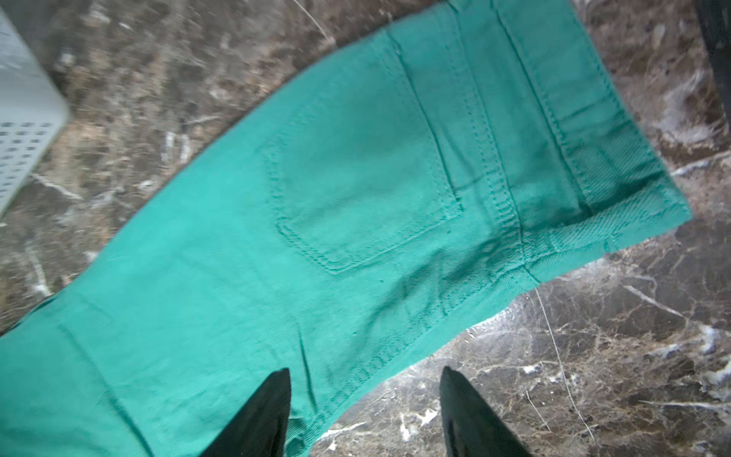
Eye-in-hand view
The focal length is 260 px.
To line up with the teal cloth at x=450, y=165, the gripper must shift right.
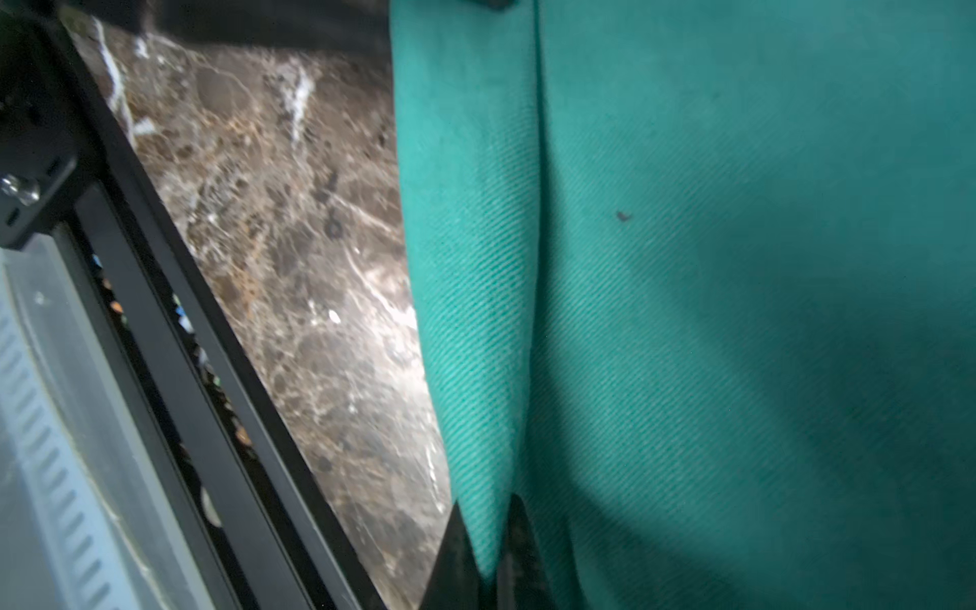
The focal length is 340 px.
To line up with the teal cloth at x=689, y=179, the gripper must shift right.
